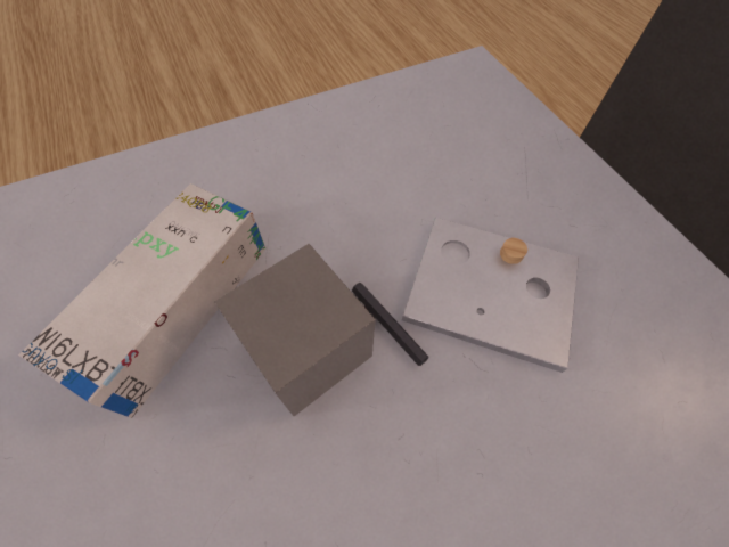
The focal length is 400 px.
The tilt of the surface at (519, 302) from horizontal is 0°.
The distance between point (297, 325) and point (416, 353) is 8.1 cm.
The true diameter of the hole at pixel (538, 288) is 1.6 cm.
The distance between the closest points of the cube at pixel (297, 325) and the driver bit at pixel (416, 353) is 1.6 cm.
